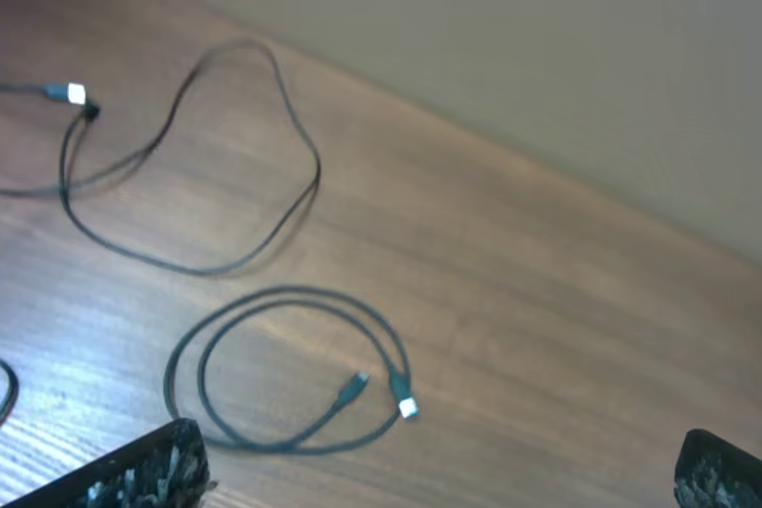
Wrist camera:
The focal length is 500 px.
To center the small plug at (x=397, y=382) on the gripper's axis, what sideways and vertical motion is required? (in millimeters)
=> Move 44 mm to the left and 201 mm down.
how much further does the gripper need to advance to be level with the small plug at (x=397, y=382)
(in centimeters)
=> Approximately 27.7 cm.
